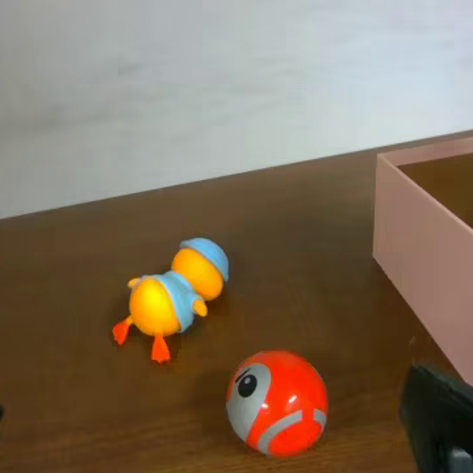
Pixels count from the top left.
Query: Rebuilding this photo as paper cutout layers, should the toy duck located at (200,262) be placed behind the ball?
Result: yes
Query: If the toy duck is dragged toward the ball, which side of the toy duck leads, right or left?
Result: right
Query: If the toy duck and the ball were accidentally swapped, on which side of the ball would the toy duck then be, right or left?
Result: right
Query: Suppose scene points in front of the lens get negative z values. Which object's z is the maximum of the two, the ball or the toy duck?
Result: the ball
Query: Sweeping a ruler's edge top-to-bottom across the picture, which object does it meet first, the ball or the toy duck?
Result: the toy duck
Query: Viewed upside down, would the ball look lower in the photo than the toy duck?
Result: no
